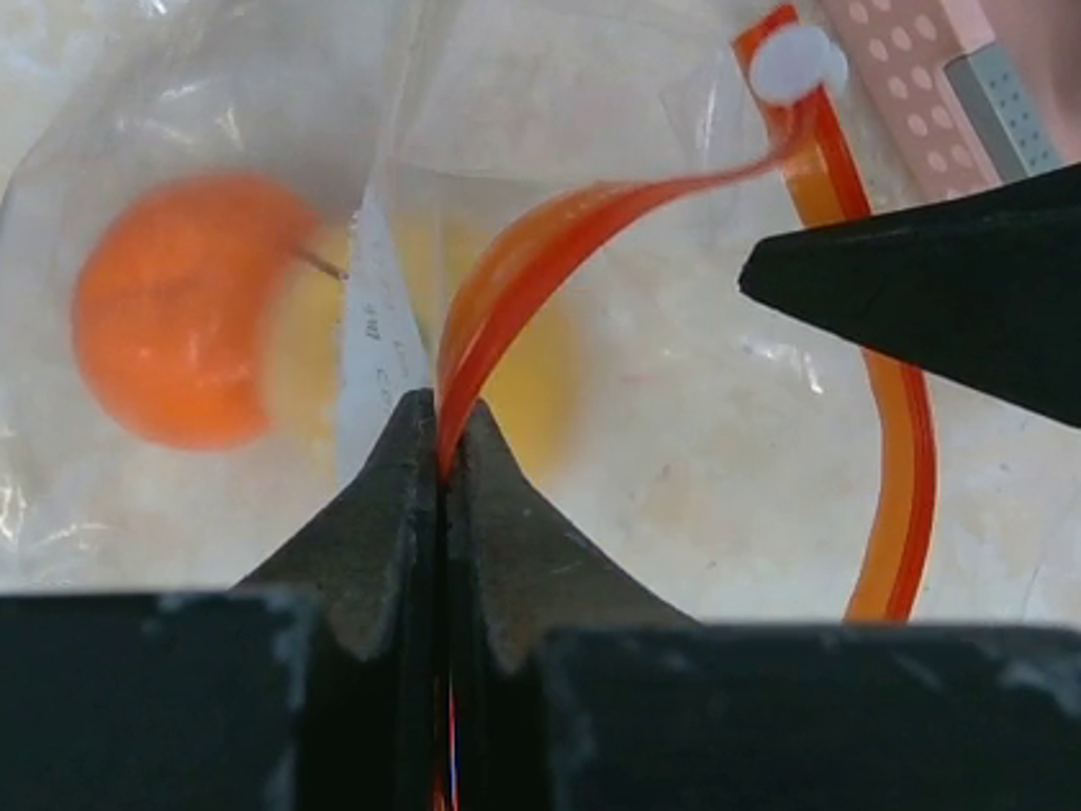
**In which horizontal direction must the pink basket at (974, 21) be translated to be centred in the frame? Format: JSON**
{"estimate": "left"}

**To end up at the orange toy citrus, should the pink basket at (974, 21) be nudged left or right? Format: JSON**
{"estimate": "left"}

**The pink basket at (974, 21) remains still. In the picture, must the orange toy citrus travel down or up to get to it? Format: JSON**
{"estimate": "up"}

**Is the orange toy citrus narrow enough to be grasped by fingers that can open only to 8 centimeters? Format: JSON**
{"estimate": true}

